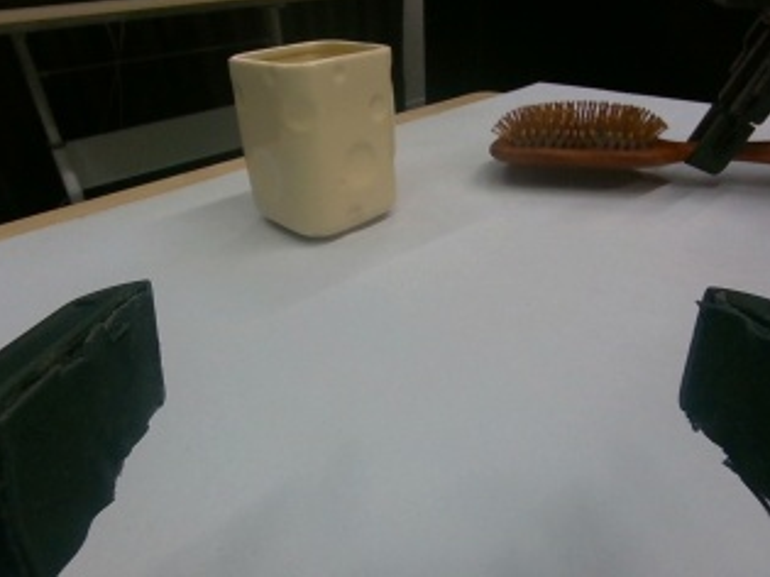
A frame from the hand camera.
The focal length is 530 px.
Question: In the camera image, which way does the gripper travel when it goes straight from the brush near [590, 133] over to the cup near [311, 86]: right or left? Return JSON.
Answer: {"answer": "left"}

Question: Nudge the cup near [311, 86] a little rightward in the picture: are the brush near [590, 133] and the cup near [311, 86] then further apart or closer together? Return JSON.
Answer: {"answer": "closer together"}

